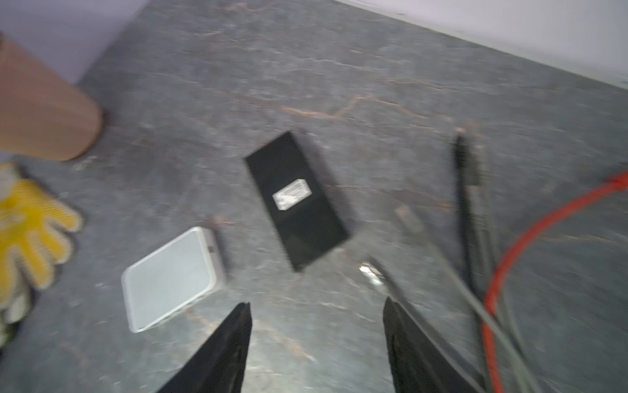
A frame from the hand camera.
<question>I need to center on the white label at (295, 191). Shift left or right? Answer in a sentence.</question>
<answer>The lateral correction needed for the white label at (295, 191) is to the left.</answer>
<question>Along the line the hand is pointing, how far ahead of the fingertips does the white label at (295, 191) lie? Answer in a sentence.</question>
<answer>To be level with the white label at (295, 191), the gripper must still advance 0.156 m.</answer>
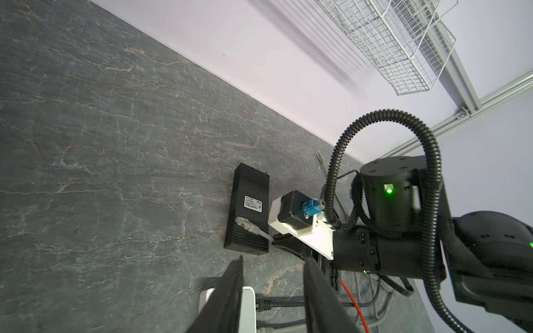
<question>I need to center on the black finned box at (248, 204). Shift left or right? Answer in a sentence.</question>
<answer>The lateral correction needed for the black finned box at (248, 204) is to the left.</answer>
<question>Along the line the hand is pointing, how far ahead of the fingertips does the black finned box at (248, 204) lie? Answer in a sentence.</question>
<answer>To be level with the black finned box at (248, 204), the gripper must still advance 0.197 m.</answer>
